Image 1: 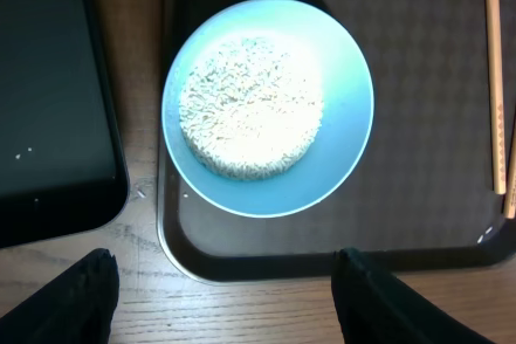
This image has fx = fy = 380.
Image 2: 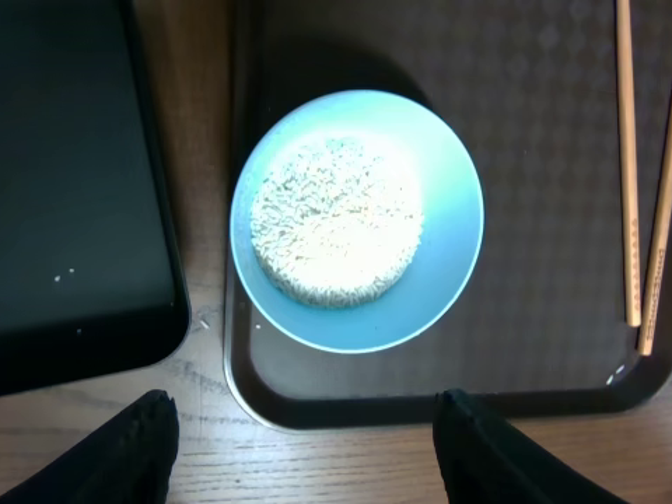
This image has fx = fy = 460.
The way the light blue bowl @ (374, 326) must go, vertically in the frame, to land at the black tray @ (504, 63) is up.
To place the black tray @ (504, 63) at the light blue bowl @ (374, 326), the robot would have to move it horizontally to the left in the image.
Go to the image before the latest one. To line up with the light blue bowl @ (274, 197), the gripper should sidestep right.
